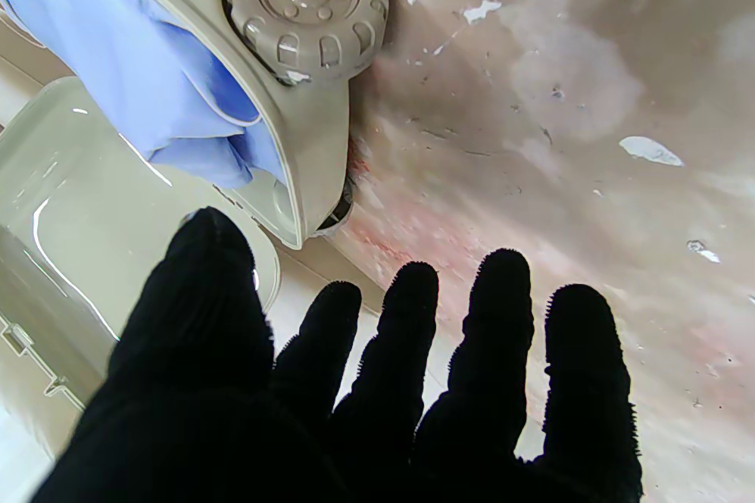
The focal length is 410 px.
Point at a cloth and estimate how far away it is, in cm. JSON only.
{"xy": [171, 98], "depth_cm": 17.1}
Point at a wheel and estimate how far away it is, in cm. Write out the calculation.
Position in the image: (309, 5)
Opposite edges: (232, 20), (385, 20)
Span in the image = 385 − 232 = 153 px
Physical span ≈ 5.4 cm
Depth = focal length × physical span ÷ span in the image = 410 × 5.4 ÷ 153 = 14.5 cm
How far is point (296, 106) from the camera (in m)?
0.156
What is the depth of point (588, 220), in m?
0.171
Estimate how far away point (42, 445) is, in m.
0.404
